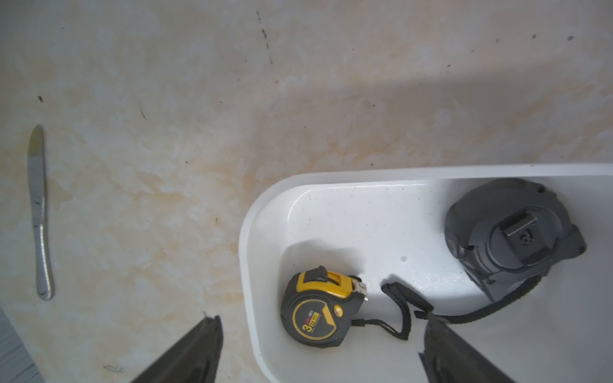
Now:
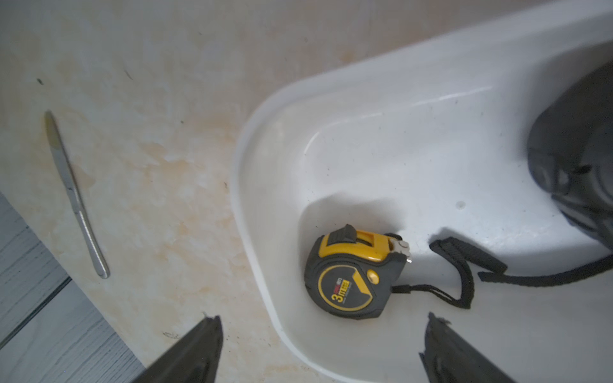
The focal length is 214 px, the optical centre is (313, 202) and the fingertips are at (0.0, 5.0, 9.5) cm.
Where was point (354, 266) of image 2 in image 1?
[324, 301]
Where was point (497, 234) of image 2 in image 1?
[427, 282]
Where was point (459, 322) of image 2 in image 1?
[401, 352]
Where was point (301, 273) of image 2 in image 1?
[278, 304]
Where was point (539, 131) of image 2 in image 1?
[450, 217]
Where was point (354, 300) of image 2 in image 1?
[321, 330]
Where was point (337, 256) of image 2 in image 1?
[311, 291]
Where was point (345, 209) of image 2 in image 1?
[320, 252]
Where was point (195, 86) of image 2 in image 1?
[206, 137]
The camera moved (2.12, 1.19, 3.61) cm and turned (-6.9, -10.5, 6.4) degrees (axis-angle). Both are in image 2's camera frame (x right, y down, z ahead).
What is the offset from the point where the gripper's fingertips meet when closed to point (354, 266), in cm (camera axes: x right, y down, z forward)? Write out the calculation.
In image 1: (324, 301)
Lens distortion: small
With the camera's turn undone = (324, 301) rotated by (6.9, 10.5, -6.4) degrees = (372, 270)
Shift in x = 372 - 354 = 18 px
Pixels from centre = 372 - 313 = 59 px
Depth = (focal length * move right - pixels from centre * move ahead) / shift = (214 * 2.12 - 59 * 3.61) / 18 = (453.68 - 212.99) / 18 = 240.69 / 18 = 13.4 cm
Right of the camera: about 2.6 cm
Down from the camera: about 3.7 cm
Offset = (right, down, depth) - fingertips = (2.6, 3.7, 13.4) - (0.0, 5.0, 9.5) = (2.6, -1.3, 3.9) cm
Between the fingers? no
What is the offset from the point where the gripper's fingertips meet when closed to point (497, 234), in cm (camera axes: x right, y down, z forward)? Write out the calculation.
In image 1: (427, 282)
Lens distortion: small, but non-square pixels can throw off triangulation
Depth by eye: about 14.0 cm
Right of the camera: about 12.0 cm
Down from the camera: about 1.9 cm
Offset = (right, down, depth) - fingertips = (12.0, 1.9, 14.0) - (0.0, 5.0, 9.5) = (12.0, -3.1, 4.5) cm
Between the fingers? no
